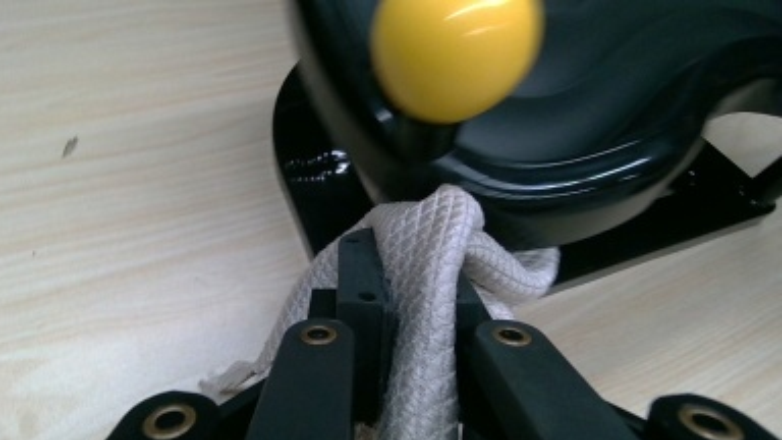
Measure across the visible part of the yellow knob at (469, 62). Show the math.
True span ≈ 3.2 cm
Endpoints: (371, 62), (532, 62)
Apparent span = 532 − 371 = 161 px
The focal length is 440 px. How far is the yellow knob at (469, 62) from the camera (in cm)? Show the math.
Depth = focal length × true span / apparent span = 440 × 3.2 / 161 = 8.7 cm
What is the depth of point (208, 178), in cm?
24.0
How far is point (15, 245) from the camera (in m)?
0.204
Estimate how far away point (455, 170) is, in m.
0.098
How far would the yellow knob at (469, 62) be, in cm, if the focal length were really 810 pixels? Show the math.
Depth = focal length × true span / apparent span = 810 × 3.2 / 161 = 16.1 cm
